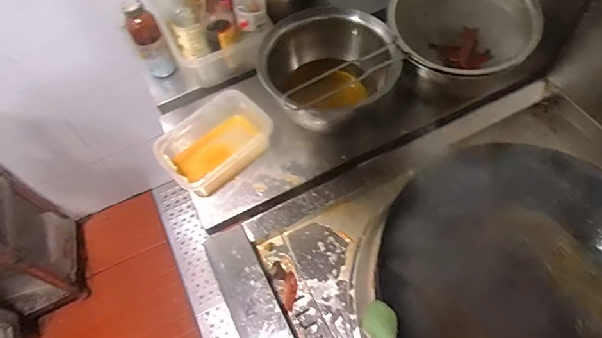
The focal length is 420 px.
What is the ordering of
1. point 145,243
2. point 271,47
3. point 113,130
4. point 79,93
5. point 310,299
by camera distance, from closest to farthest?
point 310,299 → point 271,47 → point 79,93 → point 113,130 → point 145,243

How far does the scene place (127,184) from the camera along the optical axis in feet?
5.437

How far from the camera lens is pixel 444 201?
61.2 centimetres

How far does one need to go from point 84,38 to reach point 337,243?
967mm

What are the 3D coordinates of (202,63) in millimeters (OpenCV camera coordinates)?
(-211, -227, 891)

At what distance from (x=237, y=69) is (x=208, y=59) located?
0.313 feet

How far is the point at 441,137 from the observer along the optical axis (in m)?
0.867

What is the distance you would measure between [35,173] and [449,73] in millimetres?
1331

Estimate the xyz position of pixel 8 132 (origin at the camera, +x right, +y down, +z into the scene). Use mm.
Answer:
(-894, -110, 1268)

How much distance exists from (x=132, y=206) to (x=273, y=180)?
1.113 metres

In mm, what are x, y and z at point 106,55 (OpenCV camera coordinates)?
(-599, -350, 1279)

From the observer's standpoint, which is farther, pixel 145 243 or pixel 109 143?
pixel 145 243

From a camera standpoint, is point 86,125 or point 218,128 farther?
point 86,125

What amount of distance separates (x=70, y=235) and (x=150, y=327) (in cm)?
45.3

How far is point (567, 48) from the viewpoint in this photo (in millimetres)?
837

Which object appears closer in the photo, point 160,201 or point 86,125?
point 86,125

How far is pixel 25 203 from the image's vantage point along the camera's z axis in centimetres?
142.7

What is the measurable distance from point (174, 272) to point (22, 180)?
2.001ft

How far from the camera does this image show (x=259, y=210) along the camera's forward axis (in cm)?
79.6

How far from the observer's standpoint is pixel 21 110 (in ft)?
4.129

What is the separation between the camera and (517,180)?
0.685m

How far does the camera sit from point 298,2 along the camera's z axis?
1018 mm

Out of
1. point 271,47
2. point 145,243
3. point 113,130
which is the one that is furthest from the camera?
point 145,243
